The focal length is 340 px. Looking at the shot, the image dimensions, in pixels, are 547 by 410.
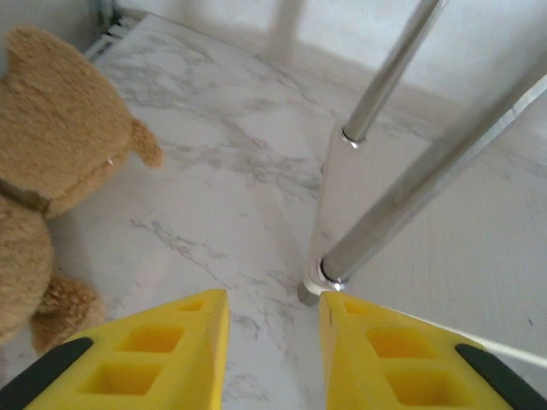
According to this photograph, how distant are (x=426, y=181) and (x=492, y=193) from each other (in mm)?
271

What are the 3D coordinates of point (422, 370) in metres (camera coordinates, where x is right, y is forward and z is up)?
(0.026, 0.057, -0.029)

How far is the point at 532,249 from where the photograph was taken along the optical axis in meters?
0.33

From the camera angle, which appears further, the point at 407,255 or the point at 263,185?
the point at 263,185

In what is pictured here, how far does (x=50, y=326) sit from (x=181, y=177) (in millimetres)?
180

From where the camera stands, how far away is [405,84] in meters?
0.48

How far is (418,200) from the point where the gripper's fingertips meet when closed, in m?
0.10

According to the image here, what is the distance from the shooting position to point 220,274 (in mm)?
312

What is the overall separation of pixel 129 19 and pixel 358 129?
0.40 meters

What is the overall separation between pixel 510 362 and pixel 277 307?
246 millimetres

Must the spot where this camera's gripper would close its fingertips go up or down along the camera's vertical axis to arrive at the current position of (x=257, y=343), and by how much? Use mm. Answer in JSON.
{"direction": "down", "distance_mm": 91}

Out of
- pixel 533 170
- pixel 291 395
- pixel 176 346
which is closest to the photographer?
pixel 176 346

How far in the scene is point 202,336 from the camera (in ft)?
0.22

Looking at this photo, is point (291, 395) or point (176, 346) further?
point (291, 395)

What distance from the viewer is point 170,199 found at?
34.2 cm

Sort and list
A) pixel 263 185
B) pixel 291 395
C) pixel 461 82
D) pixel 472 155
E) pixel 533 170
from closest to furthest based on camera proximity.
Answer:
pixel 472 155, pixel 291 395, pixel 263 185, pixel 461 82, pixel 533 170

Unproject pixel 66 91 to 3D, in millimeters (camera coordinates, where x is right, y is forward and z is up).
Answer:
(-154, 247, 83)

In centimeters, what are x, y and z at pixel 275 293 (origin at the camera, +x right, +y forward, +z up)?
(0.3, 31.5, -8.5)

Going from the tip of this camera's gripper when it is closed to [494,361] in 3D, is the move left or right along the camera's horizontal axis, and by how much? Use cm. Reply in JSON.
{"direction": "right", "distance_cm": 3.8}

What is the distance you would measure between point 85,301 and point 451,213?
33.6 cm

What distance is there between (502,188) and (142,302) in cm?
39.5

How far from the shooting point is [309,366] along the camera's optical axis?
288 mm

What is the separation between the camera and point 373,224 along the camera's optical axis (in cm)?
19.7

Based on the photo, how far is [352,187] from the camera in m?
0.32

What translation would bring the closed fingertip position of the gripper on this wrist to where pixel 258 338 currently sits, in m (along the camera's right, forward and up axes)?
(-0.013, 0.195, -0.088)

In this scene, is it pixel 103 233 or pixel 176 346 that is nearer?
pixel 176 346

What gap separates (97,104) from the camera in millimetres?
263
